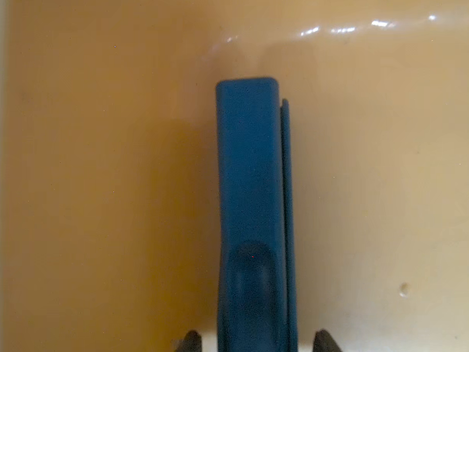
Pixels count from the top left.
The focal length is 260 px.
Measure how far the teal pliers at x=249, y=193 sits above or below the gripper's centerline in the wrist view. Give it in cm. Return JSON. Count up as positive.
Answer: {"up_cm": 5.3}
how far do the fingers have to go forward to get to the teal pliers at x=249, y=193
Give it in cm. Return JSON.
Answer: {"answer_cm": 0.8}
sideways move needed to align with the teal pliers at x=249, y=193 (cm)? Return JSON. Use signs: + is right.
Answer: {"right_cm": -0.2}
